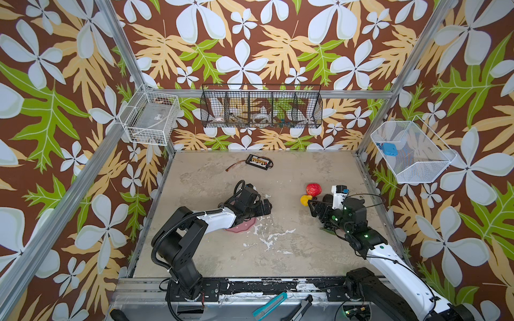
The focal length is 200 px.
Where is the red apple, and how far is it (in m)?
(314, 189), 0.981 m
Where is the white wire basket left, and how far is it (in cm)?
(148, 118), 86.6 cm
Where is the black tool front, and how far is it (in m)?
(304, 305), 0.721 m
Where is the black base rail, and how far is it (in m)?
(272, 289), 0.767 m
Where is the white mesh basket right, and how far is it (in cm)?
(422, 155), 79.4 cm
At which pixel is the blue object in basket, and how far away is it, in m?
(389, 149), 0.872 m
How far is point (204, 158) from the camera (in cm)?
119.9
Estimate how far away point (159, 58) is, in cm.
83.7
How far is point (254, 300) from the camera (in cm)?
74.7
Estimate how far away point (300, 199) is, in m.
0.98
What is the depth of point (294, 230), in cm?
91.4
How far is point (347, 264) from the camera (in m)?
0.82
